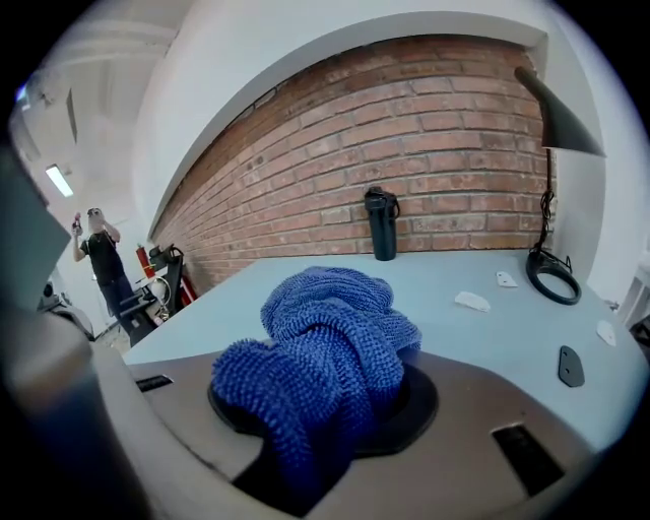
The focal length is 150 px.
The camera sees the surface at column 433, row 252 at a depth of 16.8 in.
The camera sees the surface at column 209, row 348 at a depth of 10.1 in.
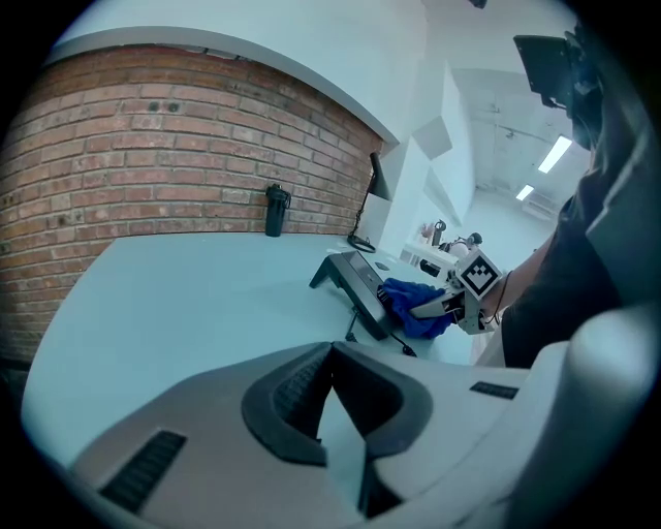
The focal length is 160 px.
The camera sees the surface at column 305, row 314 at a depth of 11.2 in.
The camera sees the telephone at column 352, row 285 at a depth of 11.7 in.
